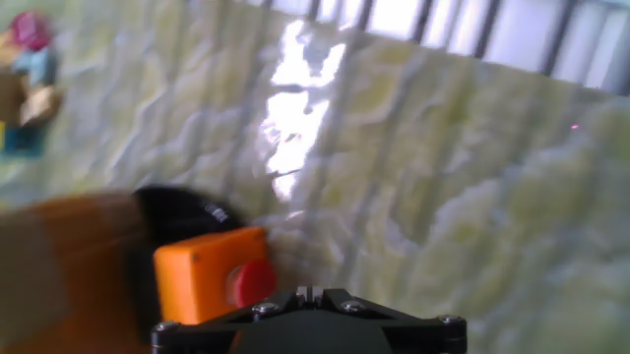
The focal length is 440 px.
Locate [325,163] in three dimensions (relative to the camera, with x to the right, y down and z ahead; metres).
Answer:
(0.005, -0.007, 0.317)

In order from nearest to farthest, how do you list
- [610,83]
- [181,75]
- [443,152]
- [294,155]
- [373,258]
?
[610,83] < [443,152] < [373,258] < [294,155] < [181,75]

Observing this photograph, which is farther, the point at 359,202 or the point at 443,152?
the point at 359,202

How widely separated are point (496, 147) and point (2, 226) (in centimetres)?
30.9

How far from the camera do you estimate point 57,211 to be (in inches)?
12.28

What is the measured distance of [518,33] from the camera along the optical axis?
25.4 centimetres

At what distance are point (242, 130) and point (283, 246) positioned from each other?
0.096 metres

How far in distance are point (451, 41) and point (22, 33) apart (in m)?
0.434

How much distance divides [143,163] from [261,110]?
14.0cm

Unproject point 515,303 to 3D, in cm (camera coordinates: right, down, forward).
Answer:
(11.6, 7.7, 26.3)

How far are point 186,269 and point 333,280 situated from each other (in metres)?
0.103

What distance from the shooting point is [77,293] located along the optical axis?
1.010ft

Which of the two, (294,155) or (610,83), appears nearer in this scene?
(610,83)

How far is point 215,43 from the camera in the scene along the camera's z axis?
0.355 metres

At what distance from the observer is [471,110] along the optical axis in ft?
0.879

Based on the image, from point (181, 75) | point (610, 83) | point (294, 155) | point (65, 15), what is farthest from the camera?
point (65, 15)

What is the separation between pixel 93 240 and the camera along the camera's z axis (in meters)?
0.324

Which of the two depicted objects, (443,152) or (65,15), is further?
(65,15)

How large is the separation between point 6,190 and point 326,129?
1.378 ft

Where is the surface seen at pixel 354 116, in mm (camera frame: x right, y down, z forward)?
(25, -39, 304)

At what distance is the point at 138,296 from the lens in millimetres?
314

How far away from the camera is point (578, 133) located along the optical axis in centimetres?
24.3

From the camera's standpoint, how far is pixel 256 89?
0.341 m
